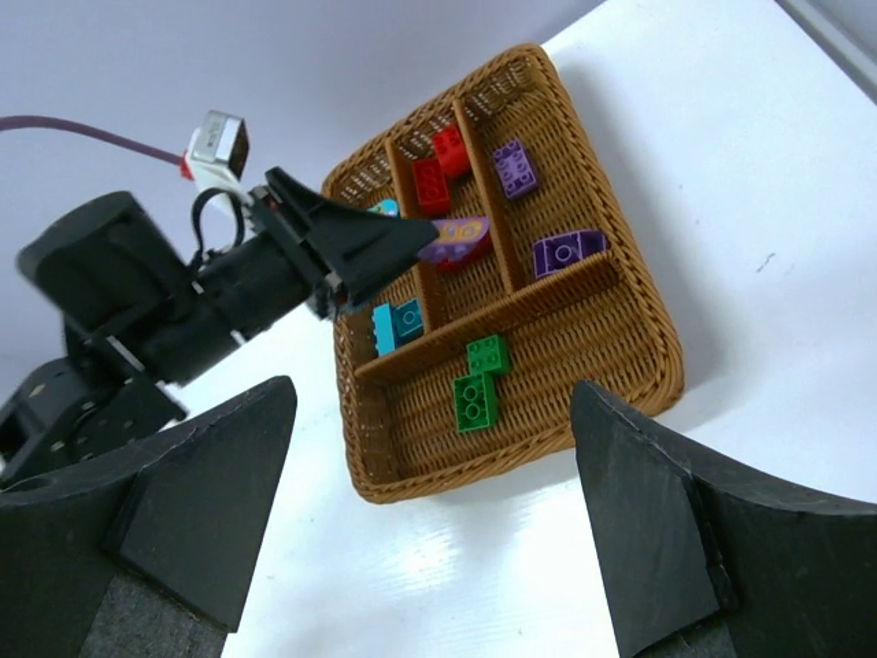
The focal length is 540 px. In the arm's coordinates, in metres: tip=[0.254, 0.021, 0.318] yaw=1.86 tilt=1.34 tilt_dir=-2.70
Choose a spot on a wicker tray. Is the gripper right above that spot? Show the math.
Wicker tray: pixel (592, 321)
Spot straight below the gripper: (677, 501)
Offset right in the image ≈ -0.043 m
Offset up in the image ≈ 0.147 m
Image right, in the arm's axes = (cos(yaw), sin(yaw)) = (cos(1.86), sin(1.86)) = (-0.285, 0.958)
Image up, in the arm's axes = (-sin(yaw), cos(yaw)) = (-0.958, -0.285)
Move = offset right · image right + offset up · image up = -0.043 · (-0.285, 0.958) + 0.147 · (-0.958, -0.285) = (-0.129, -0.083) m
Target = tip + move = (0.254, 0.021) + (-0.129, -0.083) = (0.125, -0.062) m
Length of the move = √((-0.129)² + (-0.083)²) = 0.153 m
Lined up (within 0.02 m)? 0.153 ≥ 0.02, so no
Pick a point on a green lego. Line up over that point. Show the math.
Green lego: pixel (476, 407)
Spot straight below the gripper: (677, 501)
Offset right in the image ≈ -0.151 m
Offset up in the image ≈ 0.086 m
Image right, in the arm's axes = (cos(yaw), sin(yaw)) = (cos(1.86), sin(1.86)) = (-0.285, 0.958)
Image up, in the arm's axes = (-sin(yaw), cos(yaw)) = (-0.958, -0.285)
Move = offset right · image right + offset up · image up = -0.151 · (-0.285, 0.958) + 0.086 · (-0.958, -0.285) = (-0.039, -0.169) m
Target = tip + move = (0.254, 0.021) + (-0.039, -0.169) = (0.215, -0.148) m
Length of the move = √((-0.039)² + (-0.169)²) = 0.173 m
Lined up before moving (within 0.02 m)? 0.173 ≥ 0.02, so no
